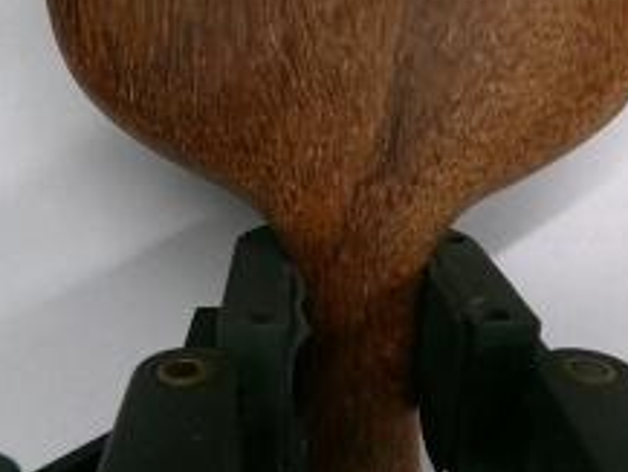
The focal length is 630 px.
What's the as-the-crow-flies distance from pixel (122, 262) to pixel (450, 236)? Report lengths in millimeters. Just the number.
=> 57
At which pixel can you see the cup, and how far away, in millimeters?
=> no cup in this image
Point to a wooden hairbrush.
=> (363, 120)
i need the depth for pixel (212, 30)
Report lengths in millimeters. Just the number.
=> 73
